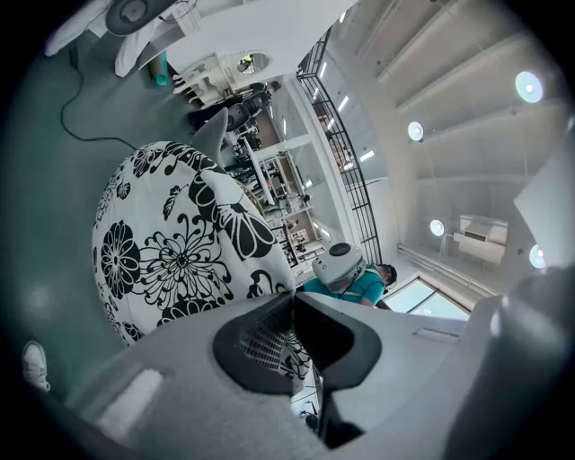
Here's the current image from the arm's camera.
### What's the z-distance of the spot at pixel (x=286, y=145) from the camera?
3513 millimeters

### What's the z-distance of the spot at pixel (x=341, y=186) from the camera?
3822 millimeters

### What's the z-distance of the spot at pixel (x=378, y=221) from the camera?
4633 millimeters

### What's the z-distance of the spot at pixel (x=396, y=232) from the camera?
4782 millimeters

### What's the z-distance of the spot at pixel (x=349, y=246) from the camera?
1012 millimeters

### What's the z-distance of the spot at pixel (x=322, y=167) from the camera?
3754 millimeters

